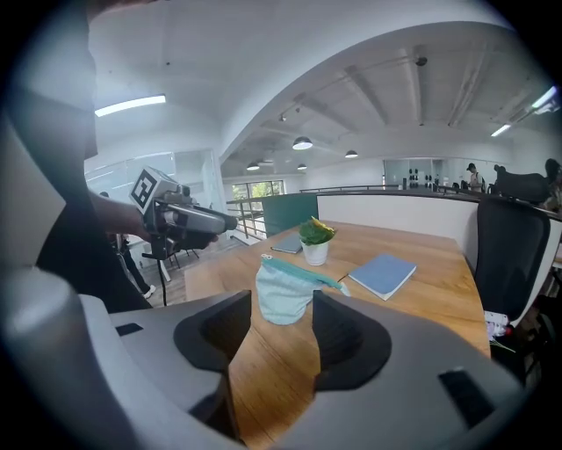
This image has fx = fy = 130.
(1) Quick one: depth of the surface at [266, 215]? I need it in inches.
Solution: 61.3 in.
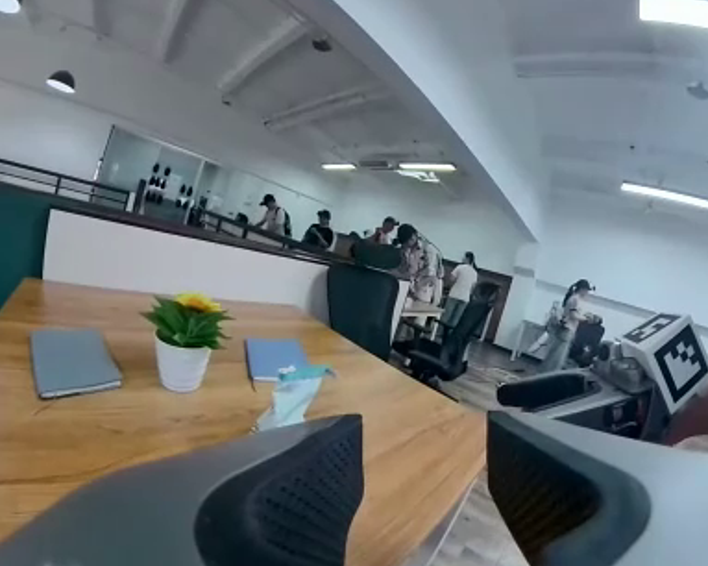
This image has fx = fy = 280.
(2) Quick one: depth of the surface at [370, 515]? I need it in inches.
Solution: 12.6 in.
